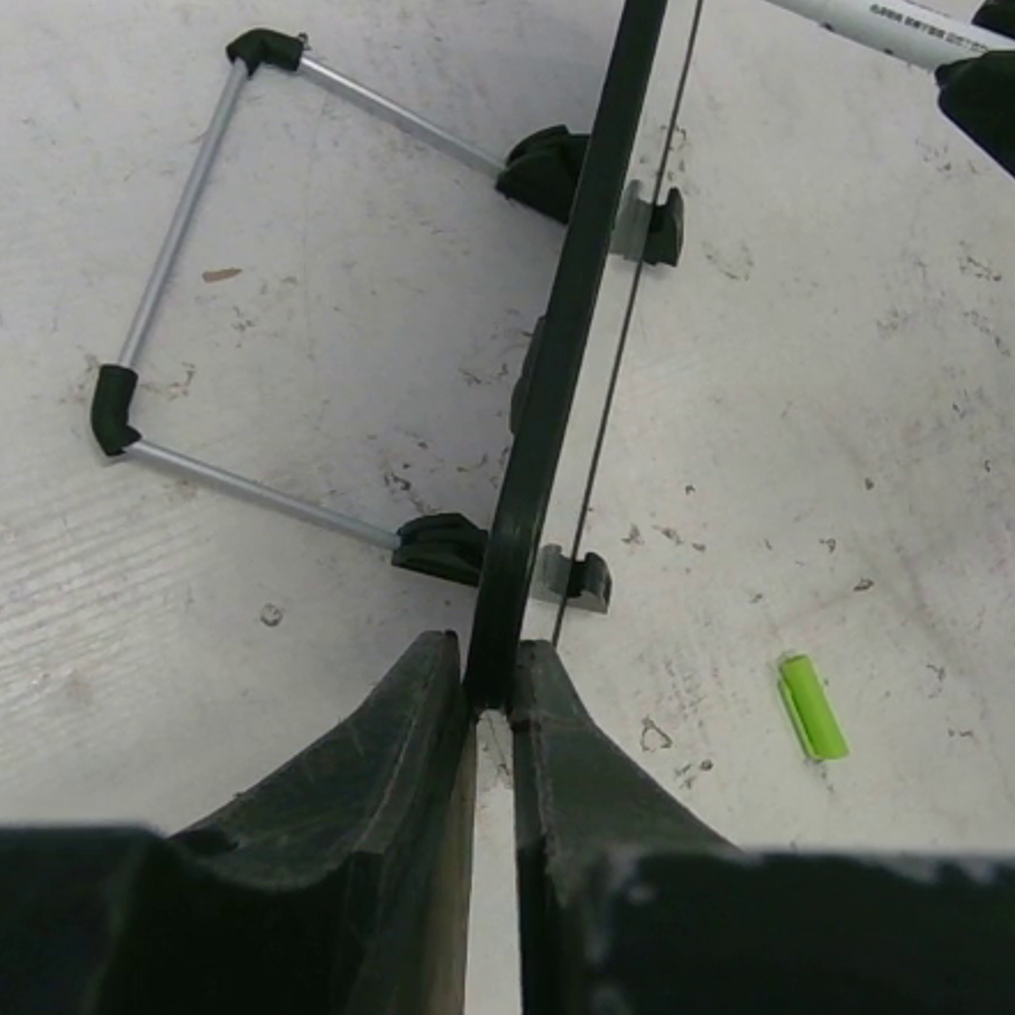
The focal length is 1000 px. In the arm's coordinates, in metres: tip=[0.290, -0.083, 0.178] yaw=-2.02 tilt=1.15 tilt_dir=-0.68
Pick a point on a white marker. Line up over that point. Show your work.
White marker: at (940, 47)
Where the gripper would land: (256, 706)
Offset right in the picture: about 0.087 m
Offset up in the picture: about 0.123 m
Picture right, in the arm's axes = (cos(yaw), sin(yaw)) = (cos(-2.02), sin(-2.02)) = (-0.434, -0.901)
Picture up, in the arm's axes = (-sin(yaw), cos(yaw)) = (0.901, -0.434)
Move = offset right * picture right + offset up * picture up = 0.087 * (-0.434, -0.901) + 0.123 * (0.901, -0.434) = (0.073, -0.132) m
Goal = tip + move = (0.290, -0.083) + (0.073, -0.132) = (0.363, -0.215) m
Length of the move = sqrt(0.073^2 + (-0.132)^2) = 0.151 m
Lined up before moving (within 0.02 m)? 0.151 >= 0.02, so no
